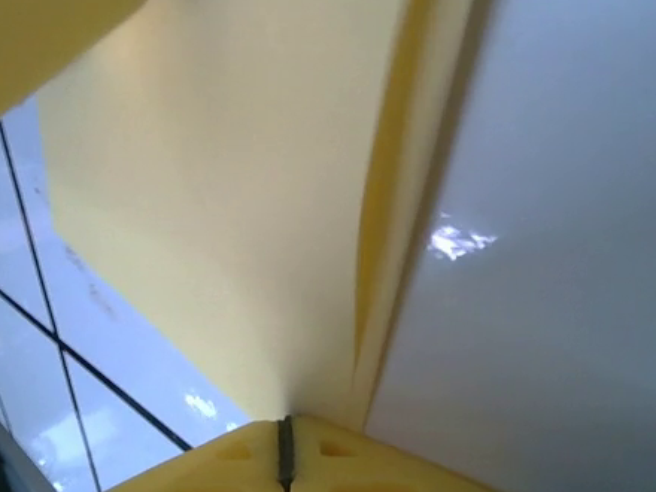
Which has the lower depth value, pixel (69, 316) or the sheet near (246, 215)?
The sheet near (246, 215).
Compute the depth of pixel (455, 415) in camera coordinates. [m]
0.070m.
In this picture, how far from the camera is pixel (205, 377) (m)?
0.110m.
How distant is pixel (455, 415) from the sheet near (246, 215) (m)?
0.038m.
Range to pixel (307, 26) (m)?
0.064m.
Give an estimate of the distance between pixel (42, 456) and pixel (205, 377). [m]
0.174m.
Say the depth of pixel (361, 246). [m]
0.071m.
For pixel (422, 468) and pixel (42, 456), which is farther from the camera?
Pixel (42, 456).
